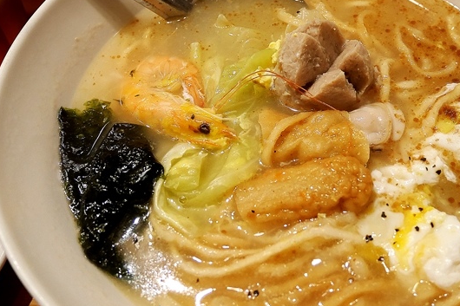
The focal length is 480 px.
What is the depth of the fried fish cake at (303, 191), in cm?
17.2
